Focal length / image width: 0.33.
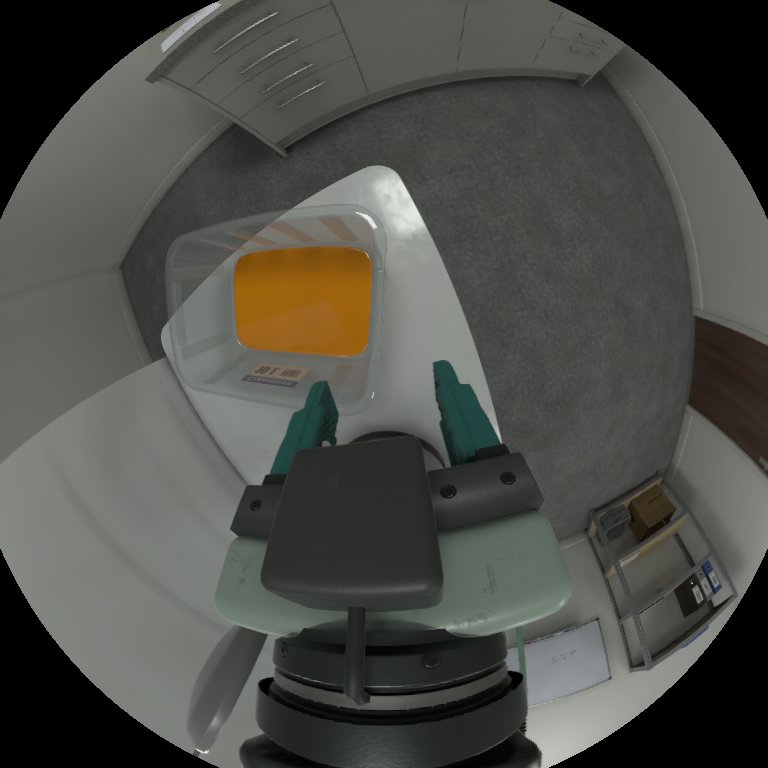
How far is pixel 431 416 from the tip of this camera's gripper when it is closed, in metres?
0.329

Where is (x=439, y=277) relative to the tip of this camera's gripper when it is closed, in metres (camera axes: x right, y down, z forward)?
(0.089, -0.173, 0.211)

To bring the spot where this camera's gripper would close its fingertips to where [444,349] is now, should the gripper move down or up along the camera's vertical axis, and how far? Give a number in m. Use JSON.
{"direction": "up", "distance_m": 0.062}

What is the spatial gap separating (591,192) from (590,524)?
2.517 meters

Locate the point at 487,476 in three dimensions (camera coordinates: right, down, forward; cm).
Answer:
(3.0, 2.6, 6.5)

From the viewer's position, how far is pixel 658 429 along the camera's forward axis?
1.125m

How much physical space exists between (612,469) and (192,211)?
3484 mm

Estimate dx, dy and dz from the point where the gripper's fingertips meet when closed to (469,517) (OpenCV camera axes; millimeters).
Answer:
(22, 30, -103)

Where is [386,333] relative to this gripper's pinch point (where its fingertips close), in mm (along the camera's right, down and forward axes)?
(5, -89, 260)

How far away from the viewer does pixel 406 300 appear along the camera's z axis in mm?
392

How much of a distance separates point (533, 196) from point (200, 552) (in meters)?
1.776

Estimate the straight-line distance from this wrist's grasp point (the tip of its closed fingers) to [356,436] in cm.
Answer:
37.2

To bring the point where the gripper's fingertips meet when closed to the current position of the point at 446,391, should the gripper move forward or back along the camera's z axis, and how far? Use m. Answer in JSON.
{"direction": "back", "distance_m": 0.038}

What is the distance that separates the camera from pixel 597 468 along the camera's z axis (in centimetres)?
132.7

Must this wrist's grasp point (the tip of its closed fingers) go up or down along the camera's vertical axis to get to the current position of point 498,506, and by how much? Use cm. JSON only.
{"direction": "down", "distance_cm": 2.8}

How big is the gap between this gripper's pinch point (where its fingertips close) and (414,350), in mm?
277

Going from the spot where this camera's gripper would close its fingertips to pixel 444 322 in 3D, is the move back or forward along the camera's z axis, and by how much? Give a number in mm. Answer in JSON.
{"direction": "forward", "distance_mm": 239}

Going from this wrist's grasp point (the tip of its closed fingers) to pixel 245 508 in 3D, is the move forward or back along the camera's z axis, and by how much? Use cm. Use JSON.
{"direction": "back", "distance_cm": 9.1}

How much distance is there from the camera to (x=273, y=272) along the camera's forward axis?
0.390 meters

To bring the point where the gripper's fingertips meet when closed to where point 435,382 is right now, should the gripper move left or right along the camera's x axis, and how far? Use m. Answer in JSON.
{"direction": "right", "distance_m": 0.031}
